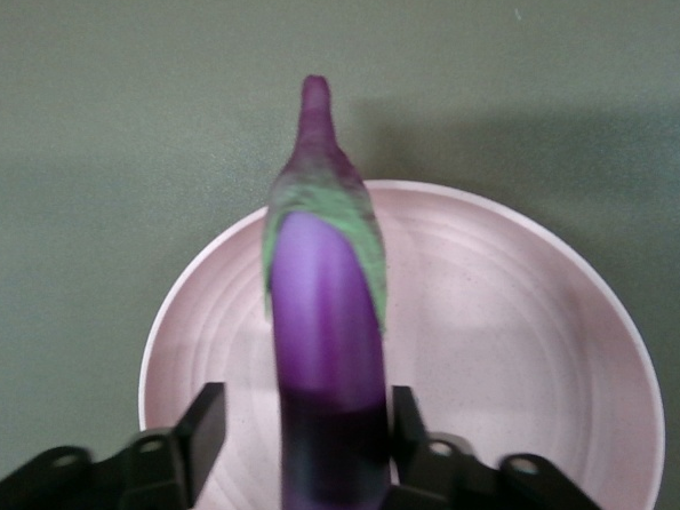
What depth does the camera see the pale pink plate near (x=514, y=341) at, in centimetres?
Maybe 17.2 centimetres.
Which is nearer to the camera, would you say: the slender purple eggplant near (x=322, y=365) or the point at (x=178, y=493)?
Going with the point at (x=178, y=493).
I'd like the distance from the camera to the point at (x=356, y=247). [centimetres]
I'd estimate 11.5 centimetres.
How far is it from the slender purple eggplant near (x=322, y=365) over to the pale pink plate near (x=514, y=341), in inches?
I'd say 3.5 inches.
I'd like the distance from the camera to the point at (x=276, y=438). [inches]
7.8 inches or so.
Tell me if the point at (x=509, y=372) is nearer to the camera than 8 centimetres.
nope
